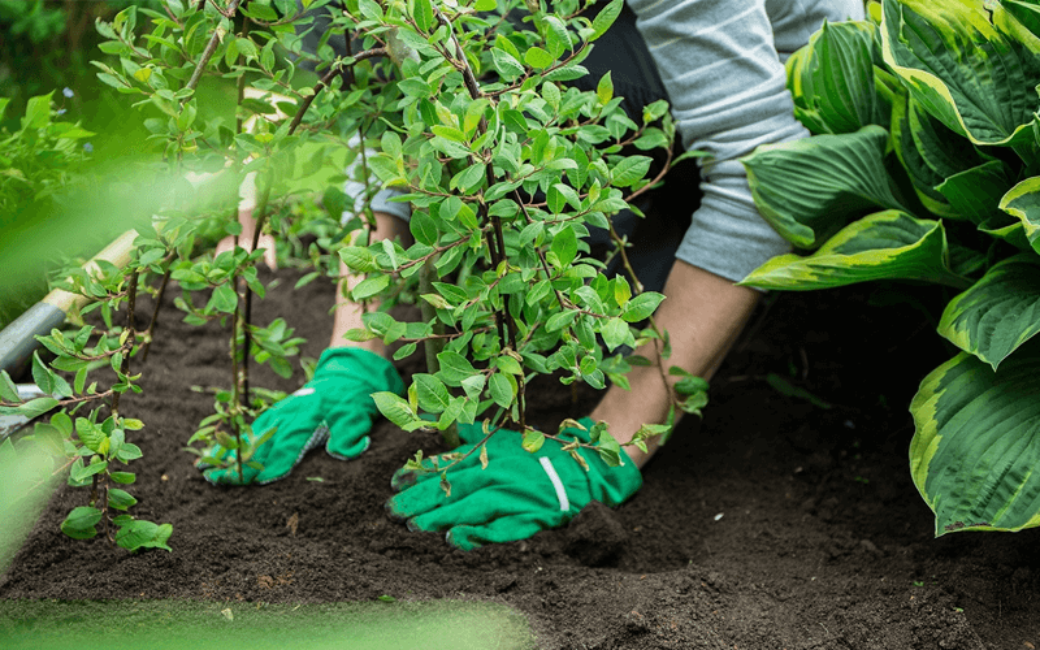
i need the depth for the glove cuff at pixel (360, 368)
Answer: It's roughly 97.4 cm from the lens.
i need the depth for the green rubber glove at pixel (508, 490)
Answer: It's roughly 84.0 cm from the lens.
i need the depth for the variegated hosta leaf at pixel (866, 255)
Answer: It's roughly 76.3 cm from the lens.
